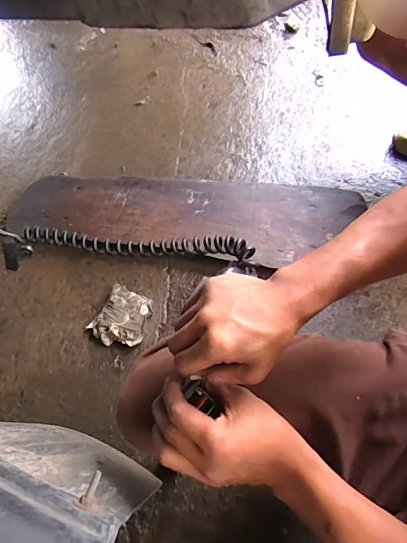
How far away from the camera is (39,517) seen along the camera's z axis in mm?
270

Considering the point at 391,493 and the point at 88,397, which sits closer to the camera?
the point at 391,493

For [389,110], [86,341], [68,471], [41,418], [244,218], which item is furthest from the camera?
[389,110]

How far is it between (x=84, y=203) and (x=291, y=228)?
0.556 m

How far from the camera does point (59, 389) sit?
839 millimetres

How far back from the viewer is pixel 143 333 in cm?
86.3

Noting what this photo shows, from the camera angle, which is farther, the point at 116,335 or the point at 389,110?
the point at 389,110

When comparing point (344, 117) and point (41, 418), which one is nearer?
point (41, 418)

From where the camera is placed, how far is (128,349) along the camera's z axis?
844 mm

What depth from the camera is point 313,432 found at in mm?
398

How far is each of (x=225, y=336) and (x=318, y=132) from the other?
1129 millimetres

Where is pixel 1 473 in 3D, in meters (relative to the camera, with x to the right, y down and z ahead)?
(-0.156, 0.156, 0.299)

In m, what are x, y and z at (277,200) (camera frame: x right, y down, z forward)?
(0.194, -0.188, 1.014)

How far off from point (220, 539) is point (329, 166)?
963 millimetres

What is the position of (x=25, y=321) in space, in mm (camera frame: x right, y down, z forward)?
(-416, 117, 897)

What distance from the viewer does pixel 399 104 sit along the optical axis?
1.113 meters

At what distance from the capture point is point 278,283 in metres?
0.364

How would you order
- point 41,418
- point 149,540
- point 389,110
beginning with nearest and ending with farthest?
1. point 149,540
2. point 41,418
3. point 389,110

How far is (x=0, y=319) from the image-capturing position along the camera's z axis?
911mm

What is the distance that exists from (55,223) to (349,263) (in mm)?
860

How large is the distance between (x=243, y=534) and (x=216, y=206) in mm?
710

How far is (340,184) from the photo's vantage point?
1083 millimetres

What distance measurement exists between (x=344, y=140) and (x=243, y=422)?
3.737 ft
